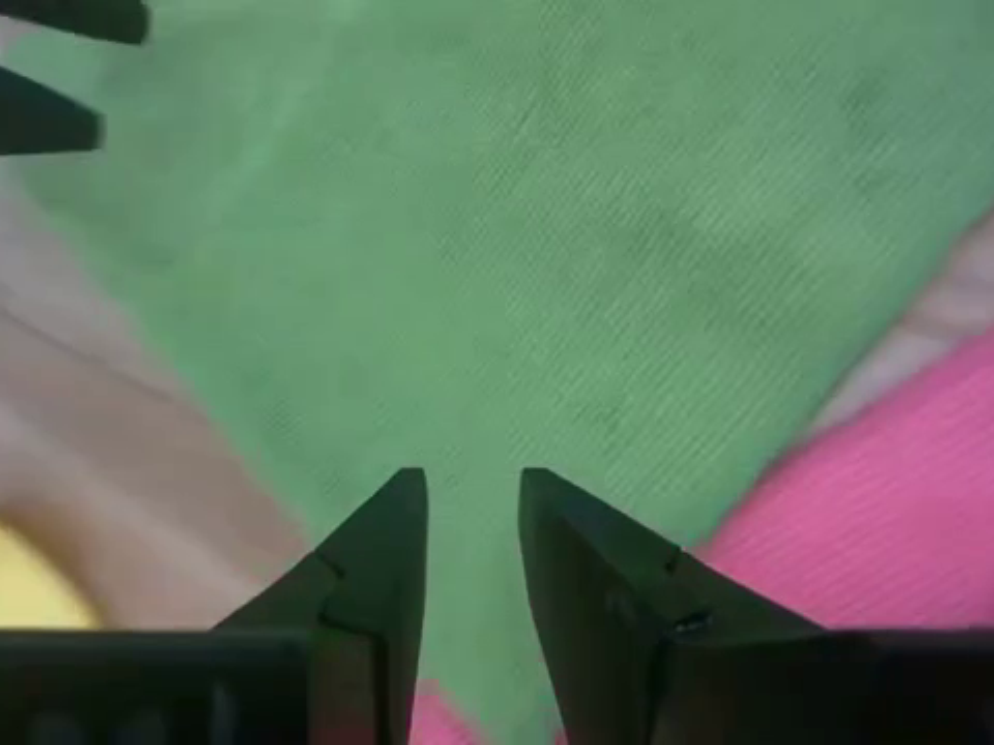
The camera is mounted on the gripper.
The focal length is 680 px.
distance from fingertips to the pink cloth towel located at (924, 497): 8.3cm
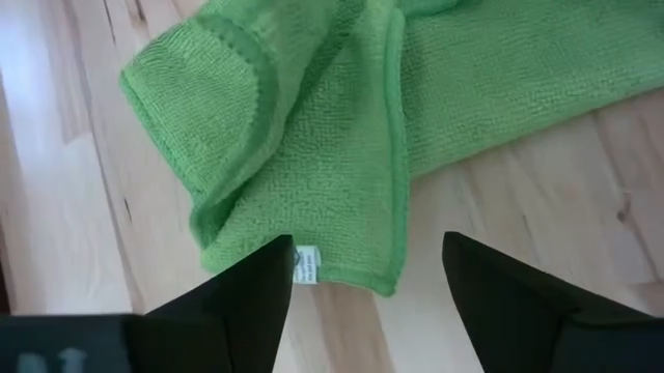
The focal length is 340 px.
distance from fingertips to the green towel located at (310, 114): 5.7cm
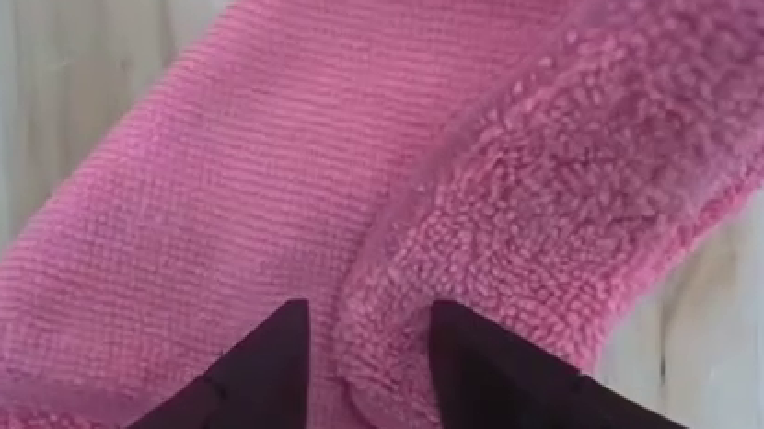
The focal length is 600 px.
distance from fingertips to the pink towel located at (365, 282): 0.8cm
